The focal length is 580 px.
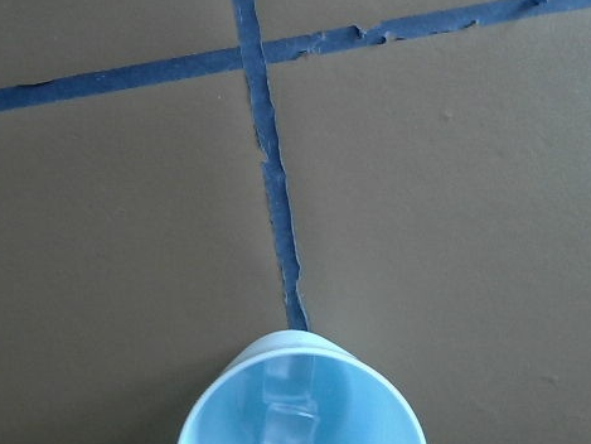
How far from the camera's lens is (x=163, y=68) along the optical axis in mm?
253

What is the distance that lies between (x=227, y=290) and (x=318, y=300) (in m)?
0.040

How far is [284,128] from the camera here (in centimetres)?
25.7

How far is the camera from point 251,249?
0.841 ft

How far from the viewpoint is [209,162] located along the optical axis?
255 mm

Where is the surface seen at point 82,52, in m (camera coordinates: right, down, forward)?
(-0.093, -0.074, 0.251)

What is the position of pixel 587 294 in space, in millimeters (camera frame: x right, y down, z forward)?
(130, 32, 265)

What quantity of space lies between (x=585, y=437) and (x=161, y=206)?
21.5 cm

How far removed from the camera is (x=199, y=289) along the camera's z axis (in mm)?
255

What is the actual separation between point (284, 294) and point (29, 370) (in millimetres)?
117

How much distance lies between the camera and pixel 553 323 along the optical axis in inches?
10.39

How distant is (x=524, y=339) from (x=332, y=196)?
0.350 feet

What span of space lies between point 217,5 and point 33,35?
8.2 cm

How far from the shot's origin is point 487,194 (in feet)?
0.859

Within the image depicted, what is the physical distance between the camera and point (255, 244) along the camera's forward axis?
25.6 centimetres

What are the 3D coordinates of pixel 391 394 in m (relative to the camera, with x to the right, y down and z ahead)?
(0.033, 0.059, 0.200)

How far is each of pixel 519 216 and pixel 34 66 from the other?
0.732 feet

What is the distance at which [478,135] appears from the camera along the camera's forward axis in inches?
10.28
